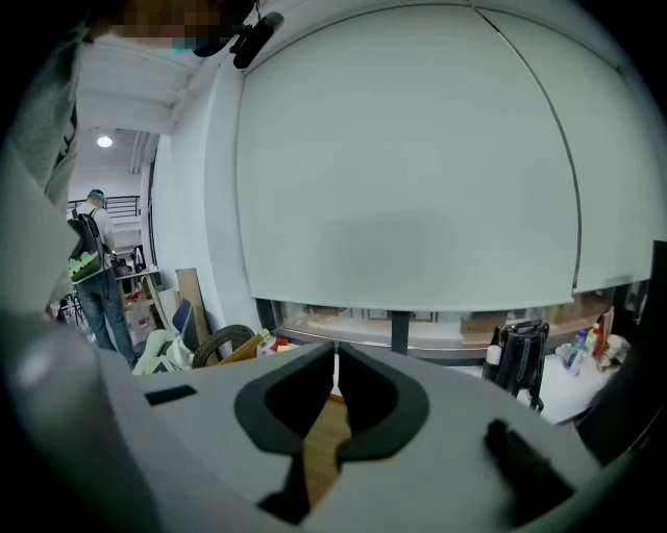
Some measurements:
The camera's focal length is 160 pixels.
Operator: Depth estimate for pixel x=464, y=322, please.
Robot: roughly 81 cm
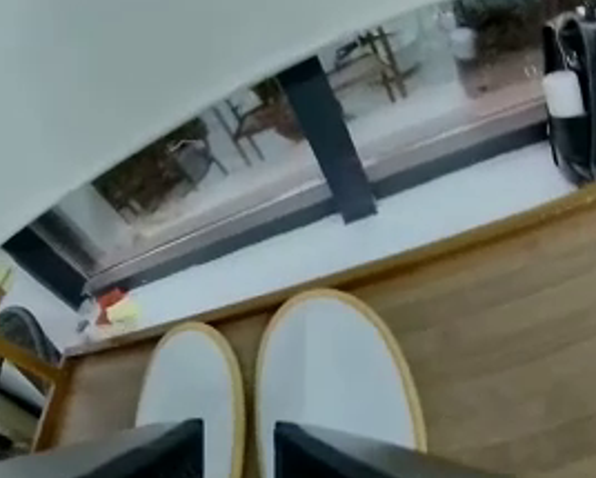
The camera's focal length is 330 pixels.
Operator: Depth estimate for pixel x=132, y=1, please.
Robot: roughly 40 cm
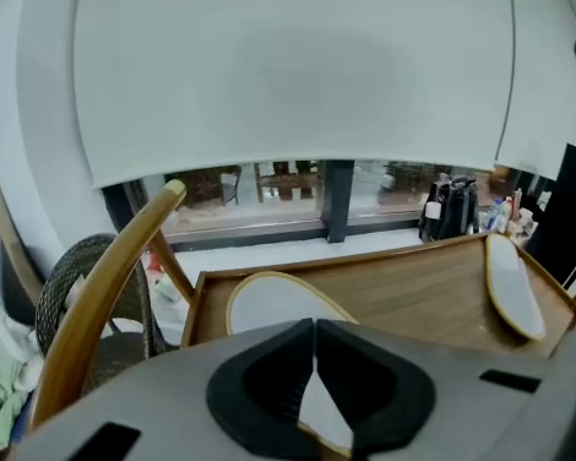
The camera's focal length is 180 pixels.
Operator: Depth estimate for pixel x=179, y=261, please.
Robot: roughly 73 cm
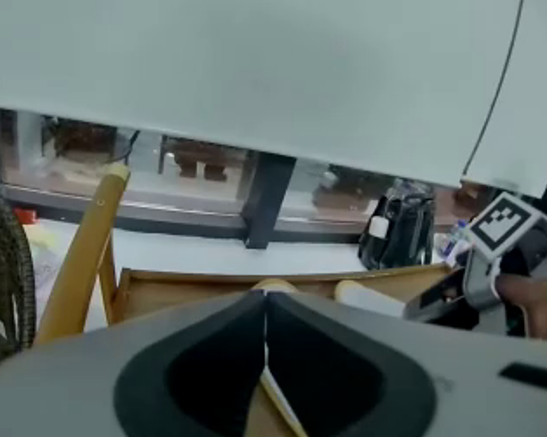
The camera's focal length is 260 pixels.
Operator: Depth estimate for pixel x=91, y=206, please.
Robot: roughly 22 cm
